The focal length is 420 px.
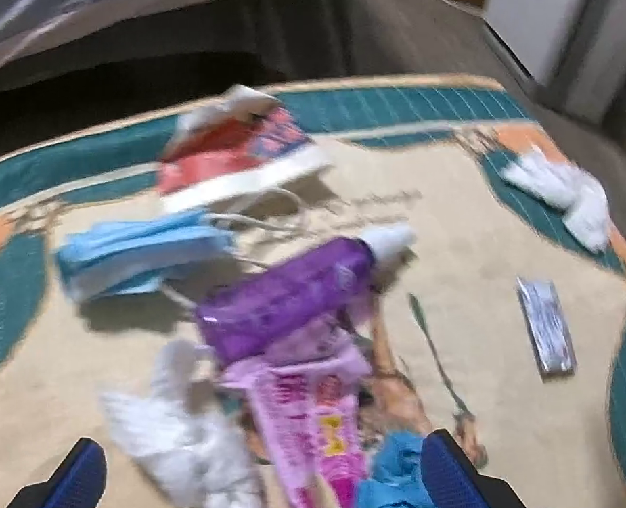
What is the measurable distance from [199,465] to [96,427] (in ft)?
0.208

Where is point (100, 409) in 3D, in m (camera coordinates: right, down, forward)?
(-0.099, 0.070, 0.166)

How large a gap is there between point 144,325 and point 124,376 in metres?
0.028

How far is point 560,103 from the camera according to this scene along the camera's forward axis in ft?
2.694

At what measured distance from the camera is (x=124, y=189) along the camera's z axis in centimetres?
24.6

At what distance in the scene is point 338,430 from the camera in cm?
16.7

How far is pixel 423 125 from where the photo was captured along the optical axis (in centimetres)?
30.5

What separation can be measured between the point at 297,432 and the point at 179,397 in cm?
5.0

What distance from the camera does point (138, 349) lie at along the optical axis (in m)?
0.187

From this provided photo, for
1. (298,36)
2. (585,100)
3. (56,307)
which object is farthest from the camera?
(585,100)

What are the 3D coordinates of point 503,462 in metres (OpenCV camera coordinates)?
(0.097, 0.096, 0.170)

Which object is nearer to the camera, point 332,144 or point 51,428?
point 51,428

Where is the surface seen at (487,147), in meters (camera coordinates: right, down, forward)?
(0.137, -0.087, 0.301)

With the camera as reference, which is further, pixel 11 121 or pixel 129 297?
pixel 11 121

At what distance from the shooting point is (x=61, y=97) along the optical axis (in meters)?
0.689

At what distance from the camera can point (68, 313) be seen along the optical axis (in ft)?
0.637

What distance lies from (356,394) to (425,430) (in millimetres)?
40

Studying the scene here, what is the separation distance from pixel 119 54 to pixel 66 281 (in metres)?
0.456

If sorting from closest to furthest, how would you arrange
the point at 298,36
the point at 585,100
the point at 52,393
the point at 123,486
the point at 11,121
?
the point at 123,486 < the point at 52,393 < the point at 298,36 < the point at 11,121 < the point at 585,100

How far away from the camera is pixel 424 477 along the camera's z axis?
0.331 feet

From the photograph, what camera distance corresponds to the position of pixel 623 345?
0.700 ft

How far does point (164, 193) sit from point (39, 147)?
13.1 cm
